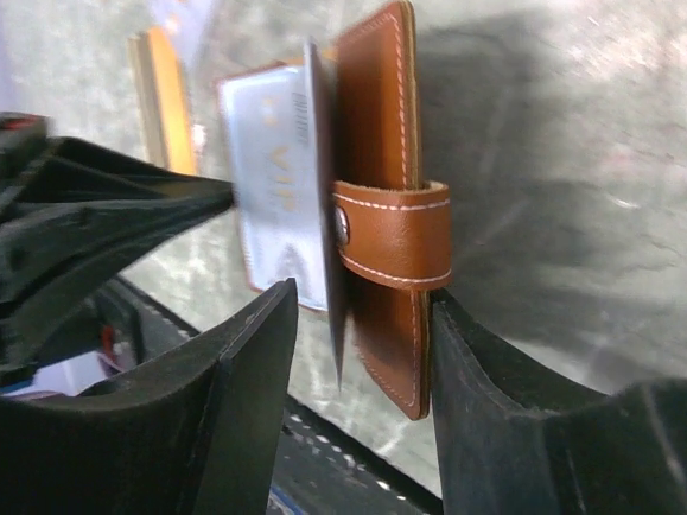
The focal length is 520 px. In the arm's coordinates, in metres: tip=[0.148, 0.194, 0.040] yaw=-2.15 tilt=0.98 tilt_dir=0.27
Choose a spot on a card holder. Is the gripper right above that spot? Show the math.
Card holder: pixel (395, 235)
Spot straight below the gripper: (368, 288)
Offset right in the image ≈ 0.022 m
Offset up in the image ≈ 0.024 m
Image right, in the arm's axes = (cos(yaw), sin(yaw)) = (cos(-2.15), sin(-2.15)) = (-0.547, -0.837)
Image up, in the arm's axes = (-sin(yaw), cos(yaw)) = (0.837, -0.547)
Move = offset right * image right + offset up * image up = 0.022 * (-0.547, -0.837) + 0.024 * (0.837, -0.547) = (0.008, -0.032) m
New position = tip + move = (0.148, 0.194) + (0.008, -0.032) = (0.156, 0.162) m
Length of the move = sqrt(0.008^2 + (-0.032)^2) = 0.033 m
Lined up (within 0.02 m)? 0.033 >= 0.02, so no
